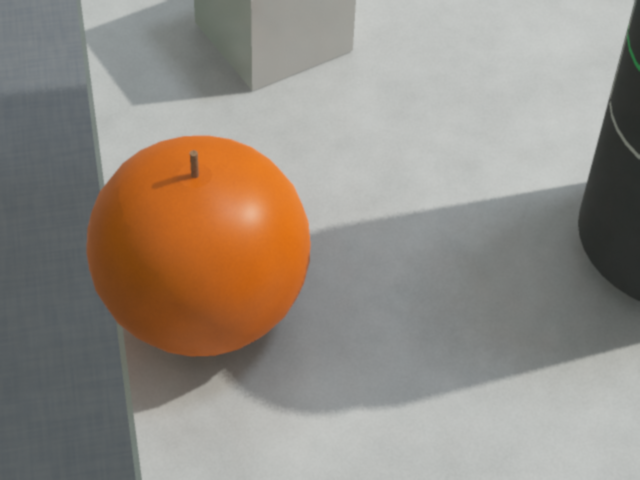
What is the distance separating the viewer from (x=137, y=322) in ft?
1.428

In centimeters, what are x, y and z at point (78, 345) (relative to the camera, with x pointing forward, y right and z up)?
(121.1, -21.4, -9.4)

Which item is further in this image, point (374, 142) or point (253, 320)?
point (374, 142)

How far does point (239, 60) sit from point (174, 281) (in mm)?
156

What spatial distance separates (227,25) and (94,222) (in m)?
0.139

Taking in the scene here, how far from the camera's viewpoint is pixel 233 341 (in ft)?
1.446

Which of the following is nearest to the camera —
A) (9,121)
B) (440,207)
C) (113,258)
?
(113,258)

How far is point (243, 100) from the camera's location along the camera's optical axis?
550 mm

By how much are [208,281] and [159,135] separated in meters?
0.130

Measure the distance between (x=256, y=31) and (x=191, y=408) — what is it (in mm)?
157

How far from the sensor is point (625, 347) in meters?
0.476

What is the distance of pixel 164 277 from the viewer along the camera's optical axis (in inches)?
16.59

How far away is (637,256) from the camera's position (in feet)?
1.536

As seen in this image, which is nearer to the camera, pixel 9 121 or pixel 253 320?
pixel 253 320

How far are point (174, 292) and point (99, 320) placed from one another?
823 mm

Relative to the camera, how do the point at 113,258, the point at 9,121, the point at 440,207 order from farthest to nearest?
the point at 9,121 > the point at 440,207 > the point at 113,258

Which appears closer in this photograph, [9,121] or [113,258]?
[113,258]

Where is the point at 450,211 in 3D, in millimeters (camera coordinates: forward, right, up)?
(515, 49, 11)

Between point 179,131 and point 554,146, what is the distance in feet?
0.486

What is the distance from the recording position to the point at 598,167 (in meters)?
0.472

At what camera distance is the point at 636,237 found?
46.3 cm

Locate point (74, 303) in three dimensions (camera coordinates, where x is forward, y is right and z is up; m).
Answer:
(1.241, -0.223, -0.058)

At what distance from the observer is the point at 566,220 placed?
51.4 cm
